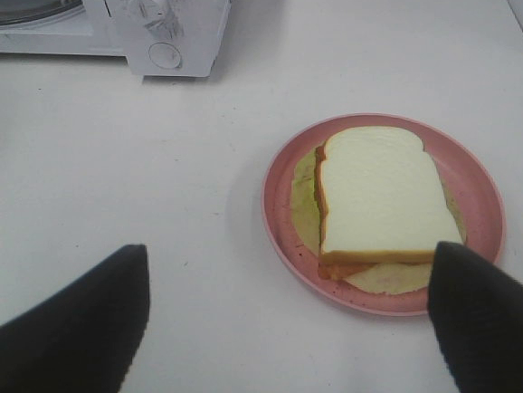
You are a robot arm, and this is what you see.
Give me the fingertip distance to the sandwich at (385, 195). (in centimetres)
About 26.6 cm straight-line.
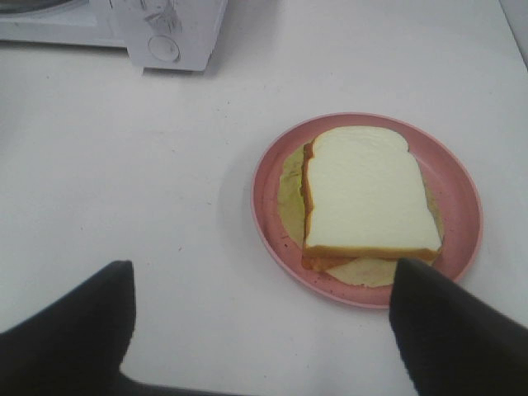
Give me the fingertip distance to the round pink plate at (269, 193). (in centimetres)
About 29.1 cm straight-line.
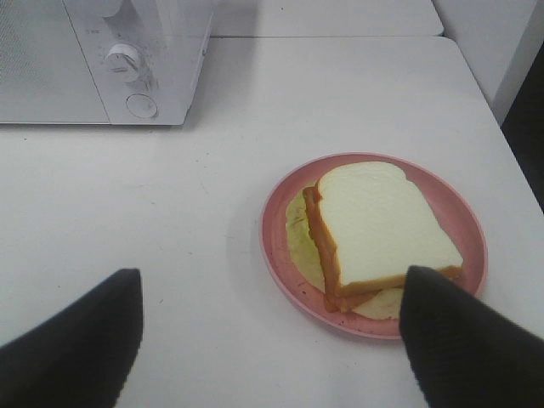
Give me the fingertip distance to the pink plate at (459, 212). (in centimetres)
About 35.6 cm straight-line.
